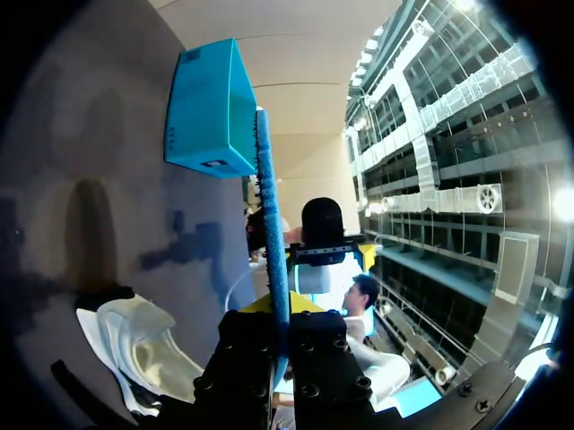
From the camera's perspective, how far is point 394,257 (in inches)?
207.42

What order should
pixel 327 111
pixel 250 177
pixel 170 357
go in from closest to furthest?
pixel 170 357
pixel 250 177
pixel 327 111

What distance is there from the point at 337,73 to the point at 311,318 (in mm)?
2413

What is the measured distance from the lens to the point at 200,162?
1.215ft

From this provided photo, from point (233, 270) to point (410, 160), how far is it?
5.759 m

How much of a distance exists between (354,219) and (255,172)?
6.596ft

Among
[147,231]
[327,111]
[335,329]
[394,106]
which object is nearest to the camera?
[335,329]

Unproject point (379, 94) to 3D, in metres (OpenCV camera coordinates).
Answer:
(3.061, -4.054, 4.609)

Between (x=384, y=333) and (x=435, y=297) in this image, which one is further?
(x=384, y=333)

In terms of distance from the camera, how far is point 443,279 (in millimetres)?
3266

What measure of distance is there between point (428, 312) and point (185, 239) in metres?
6.292

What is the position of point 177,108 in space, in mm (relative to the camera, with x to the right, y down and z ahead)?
(-220, -225, 291)

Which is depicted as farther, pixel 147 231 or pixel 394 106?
pixel 394 106

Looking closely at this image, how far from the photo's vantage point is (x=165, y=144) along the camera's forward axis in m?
0.299

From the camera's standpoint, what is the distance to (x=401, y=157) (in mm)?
4894

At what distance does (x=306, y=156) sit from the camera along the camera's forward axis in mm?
2494

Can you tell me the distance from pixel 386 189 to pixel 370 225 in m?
1.587

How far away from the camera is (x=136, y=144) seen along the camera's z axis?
0.220 m

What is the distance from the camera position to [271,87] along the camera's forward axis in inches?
75.26

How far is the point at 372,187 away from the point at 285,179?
527.6 cm

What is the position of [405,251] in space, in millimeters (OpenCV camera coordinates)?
(4008, 1065, 5351)

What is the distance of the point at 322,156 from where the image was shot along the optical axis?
97.96 inches

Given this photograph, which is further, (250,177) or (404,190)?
(404,190)
